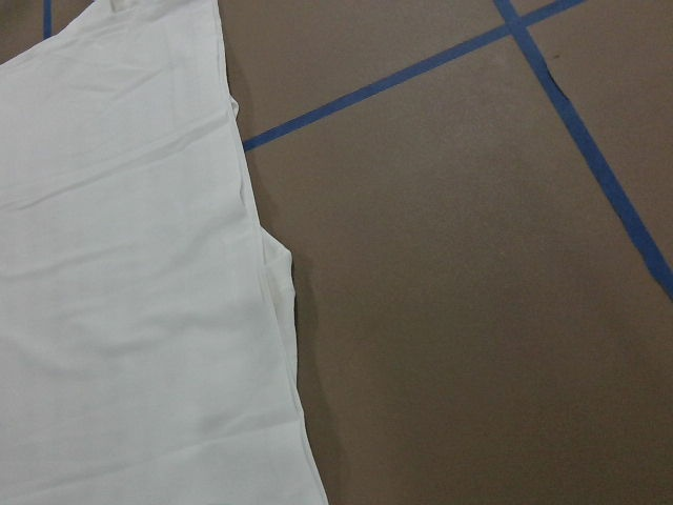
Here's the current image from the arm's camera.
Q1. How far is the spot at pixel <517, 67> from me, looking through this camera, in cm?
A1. 32.5 centimeters

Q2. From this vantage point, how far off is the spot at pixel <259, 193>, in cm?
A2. 35.2 centimeters

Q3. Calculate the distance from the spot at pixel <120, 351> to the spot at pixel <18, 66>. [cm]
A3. 35.3 centimeters

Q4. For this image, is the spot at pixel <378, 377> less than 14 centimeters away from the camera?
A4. no

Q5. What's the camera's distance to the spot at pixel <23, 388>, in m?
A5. 0.350 meters

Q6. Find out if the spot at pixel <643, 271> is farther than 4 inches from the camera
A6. yes

